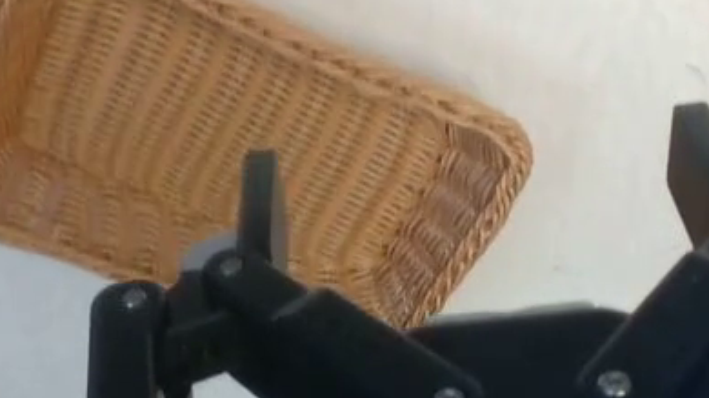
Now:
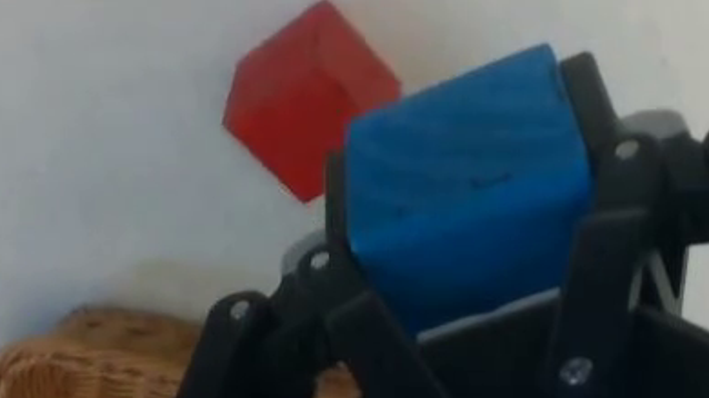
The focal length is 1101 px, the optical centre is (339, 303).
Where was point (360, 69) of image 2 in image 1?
out of view
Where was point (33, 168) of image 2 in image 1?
out of view
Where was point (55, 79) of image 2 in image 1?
out of view
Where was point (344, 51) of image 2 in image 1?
out of view
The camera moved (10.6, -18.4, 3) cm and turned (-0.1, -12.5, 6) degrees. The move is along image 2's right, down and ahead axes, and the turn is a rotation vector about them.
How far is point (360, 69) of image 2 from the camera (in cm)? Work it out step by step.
In image 1: out of view, so can't triangulate
Estimated depth ≈ 42.8 cm
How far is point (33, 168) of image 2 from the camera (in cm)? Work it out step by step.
In image 1: out of view, so can't triangulate
Estimated depth ≈ 50.3 cm
